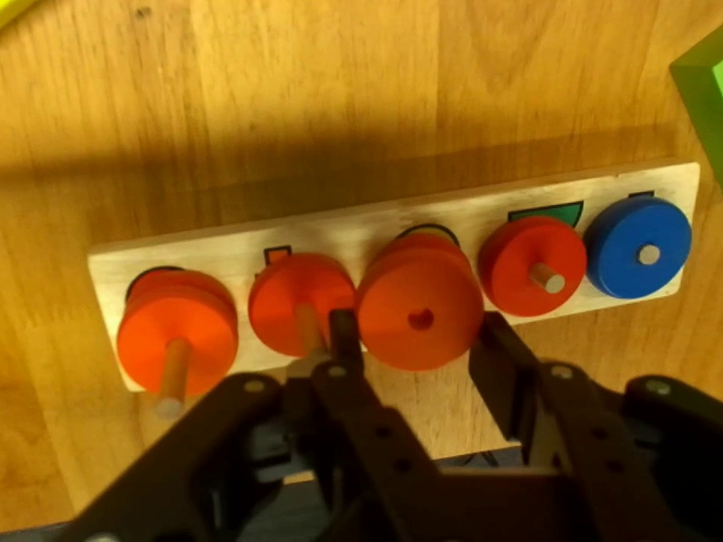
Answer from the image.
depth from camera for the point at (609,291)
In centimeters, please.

Roughly 20.0 centimeters from the viewpoint.

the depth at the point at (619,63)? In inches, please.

It's roughly 7.7 inches from the lens.

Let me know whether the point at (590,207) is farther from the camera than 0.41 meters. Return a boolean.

false

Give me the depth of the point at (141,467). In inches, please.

I'd estimate 3.6 inches.

